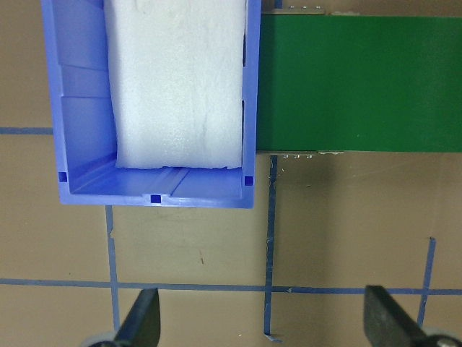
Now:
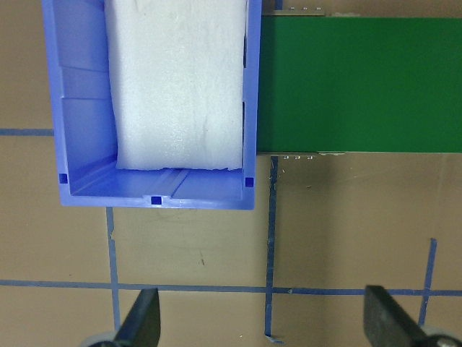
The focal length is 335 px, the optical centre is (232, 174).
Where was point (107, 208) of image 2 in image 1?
[107, 207]
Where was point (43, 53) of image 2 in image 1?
[43, 52]
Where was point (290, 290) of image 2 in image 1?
[289, 289]
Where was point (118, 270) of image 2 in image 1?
[118, 268]
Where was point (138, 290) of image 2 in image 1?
[138, 290]
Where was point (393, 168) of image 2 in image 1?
[393, 167]
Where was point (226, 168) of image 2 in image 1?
[225, 167]
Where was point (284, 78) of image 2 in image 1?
[284, 77]
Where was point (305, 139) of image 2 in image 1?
[305, 138]
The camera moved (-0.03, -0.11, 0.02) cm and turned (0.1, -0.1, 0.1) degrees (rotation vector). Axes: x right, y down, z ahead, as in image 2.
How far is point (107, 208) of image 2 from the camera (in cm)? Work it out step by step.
Match in image 1: (107, 207)
Lens distortion: small
Corrected for the turn = (107, 207) rotated by (-0.1, 0.1, -0.1) degrees = (108, 208)
Parallax in x = 108 - 107 = 1 px, too small to triangulate
Depth by eye ≈ 49.4 cm
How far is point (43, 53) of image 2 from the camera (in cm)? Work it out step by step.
Match in image 1: (43, 52)
Lens distortion: small
Corrected for the turn = (43, 52) rotated by (-0.1, 0.1, -0.1) degrees = (44, 53)
Parallax in x = 44 - 43 = 1 px, too small to triangulate
Depth by eye ≈ 44.7 cm
